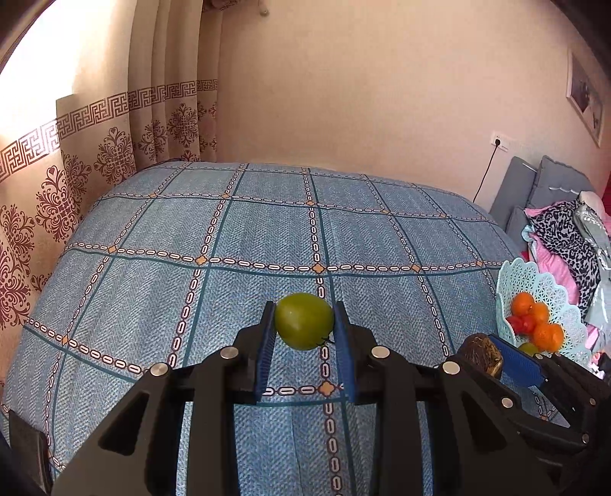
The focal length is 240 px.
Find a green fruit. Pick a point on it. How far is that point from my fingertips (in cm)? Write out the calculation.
Where the fingertips would meet: at (302, 311), depth ~ 13.1 cm
Green fruit: at (302, 317), depth ~ 10.5 cm
Forward = object depth - fingertip depth = 10.5 - 13.1 = -2.6 cm
Right of the fingertips ~ 0.0 cm
Down from the fingertips ~ -0.4 cm
Total distance = sqrt(forward**2 + right**2 + down**2) = sqrt((-2.6)**2 + 0.0**2 + (-0.4)**2) = 2.6 cm
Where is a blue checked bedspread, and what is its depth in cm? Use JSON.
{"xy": [176, 260], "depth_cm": 22.6}
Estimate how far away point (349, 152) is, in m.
1.036
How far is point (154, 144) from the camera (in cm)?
46.3
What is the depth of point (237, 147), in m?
1.007
